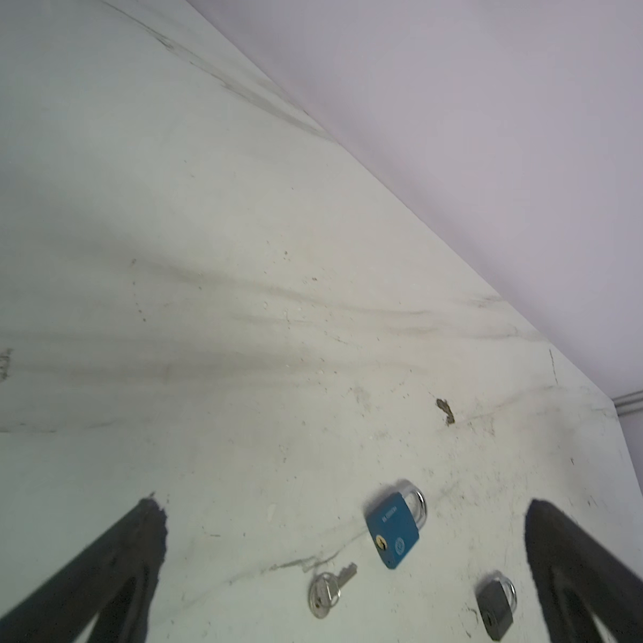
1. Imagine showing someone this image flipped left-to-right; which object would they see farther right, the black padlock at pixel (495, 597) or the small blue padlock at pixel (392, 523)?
The small blue padlock
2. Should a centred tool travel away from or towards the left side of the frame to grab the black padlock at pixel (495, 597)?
Away from
